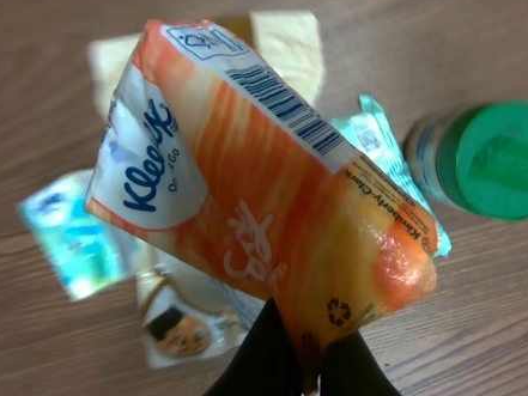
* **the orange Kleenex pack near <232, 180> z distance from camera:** 8 cm.
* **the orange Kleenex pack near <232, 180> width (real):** 4 cm.
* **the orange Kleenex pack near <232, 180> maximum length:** 7 cm.
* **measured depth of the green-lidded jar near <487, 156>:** 21 cm.
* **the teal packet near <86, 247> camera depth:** 25 cm.
